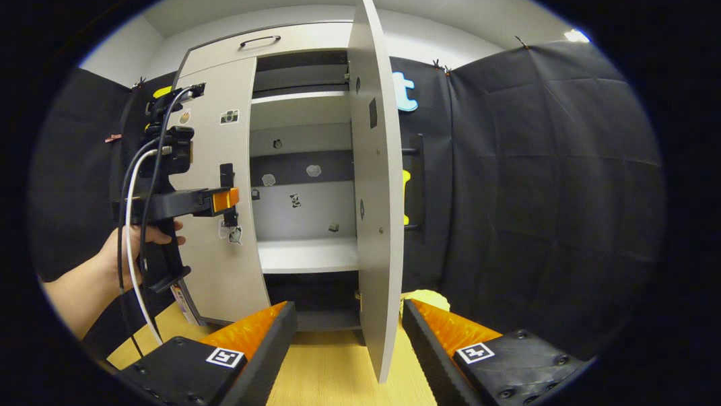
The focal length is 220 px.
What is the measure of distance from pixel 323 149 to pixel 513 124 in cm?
84.9

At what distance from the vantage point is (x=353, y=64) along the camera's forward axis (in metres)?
0.34

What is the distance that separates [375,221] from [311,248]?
38.5cm

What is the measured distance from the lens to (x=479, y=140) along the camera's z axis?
36.51 inches

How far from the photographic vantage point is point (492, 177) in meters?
0.89

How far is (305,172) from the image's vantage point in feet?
2.29

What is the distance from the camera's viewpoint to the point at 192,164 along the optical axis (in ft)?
1.27

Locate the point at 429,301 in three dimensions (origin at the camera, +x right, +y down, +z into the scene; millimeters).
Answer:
(245, 381, 647)

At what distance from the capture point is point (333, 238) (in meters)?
0.70

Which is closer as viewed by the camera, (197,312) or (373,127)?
(373,127)

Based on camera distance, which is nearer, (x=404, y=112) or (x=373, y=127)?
(x=373, y=127)

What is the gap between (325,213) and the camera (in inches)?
28.64

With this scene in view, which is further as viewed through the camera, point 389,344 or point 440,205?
point 440,205

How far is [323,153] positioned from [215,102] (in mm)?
399

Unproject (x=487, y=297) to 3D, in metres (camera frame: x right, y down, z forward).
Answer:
(0.674, 0.549, 0.878)

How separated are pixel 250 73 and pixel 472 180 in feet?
3.44

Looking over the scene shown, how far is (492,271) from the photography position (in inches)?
34.59
